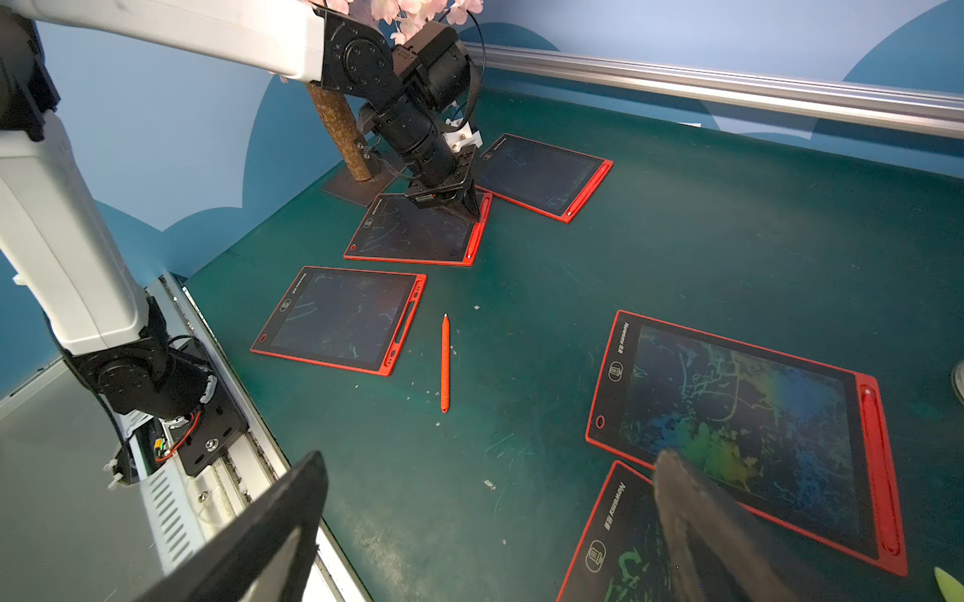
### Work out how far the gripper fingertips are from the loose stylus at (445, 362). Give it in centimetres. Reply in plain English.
Straight-line range from the fingertips to the loose stylus at (445, 362): 31.7 centimetres.

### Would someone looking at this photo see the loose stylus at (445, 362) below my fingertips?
No.

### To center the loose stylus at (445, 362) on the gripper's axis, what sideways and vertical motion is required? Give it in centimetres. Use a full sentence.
To center the loose stylus at (445, 362) on the tool axis, the gripper moves 4.8 centimetres to the left and 17.5 centimetres down.

